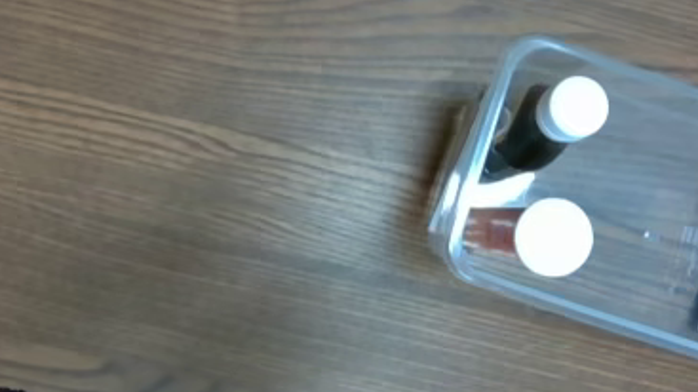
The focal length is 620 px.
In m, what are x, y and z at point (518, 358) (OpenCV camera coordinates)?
(0.112, 0.108, 0.414)

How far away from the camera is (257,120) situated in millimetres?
403

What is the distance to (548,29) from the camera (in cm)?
42.7

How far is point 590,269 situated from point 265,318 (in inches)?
8.68

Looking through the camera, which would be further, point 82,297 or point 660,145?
point 660,145

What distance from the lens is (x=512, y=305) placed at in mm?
416

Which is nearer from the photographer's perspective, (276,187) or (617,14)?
(276,187)

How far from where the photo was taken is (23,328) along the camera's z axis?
381mm

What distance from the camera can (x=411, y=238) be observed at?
1.346ft

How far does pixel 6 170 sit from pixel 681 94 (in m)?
0.408

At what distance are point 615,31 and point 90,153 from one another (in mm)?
362

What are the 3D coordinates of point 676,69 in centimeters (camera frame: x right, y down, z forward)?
(22.6, -8.7, 43.6)

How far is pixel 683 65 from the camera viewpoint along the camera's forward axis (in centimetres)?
43.6

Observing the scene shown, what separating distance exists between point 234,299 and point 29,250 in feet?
0.441

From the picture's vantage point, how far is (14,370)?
1.245 ft

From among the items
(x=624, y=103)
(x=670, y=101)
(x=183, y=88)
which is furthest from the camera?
(x=624, y=103)

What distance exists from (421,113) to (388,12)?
71 millimetres

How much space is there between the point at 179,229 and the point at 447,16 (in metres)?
0.227

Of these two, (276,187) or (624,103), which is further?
(624,103)

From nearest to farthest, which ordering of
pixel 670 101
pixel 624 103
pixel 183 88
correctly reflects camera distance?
pixel 670 101 → pixel 183 88 → pixel 624 103

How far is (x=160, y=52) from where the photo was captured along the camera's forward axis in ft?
1.309

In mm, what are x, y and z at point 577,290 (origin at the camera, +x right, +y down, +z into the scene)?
(153, 63, 421)

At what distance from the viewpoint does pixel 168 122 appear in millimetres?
397
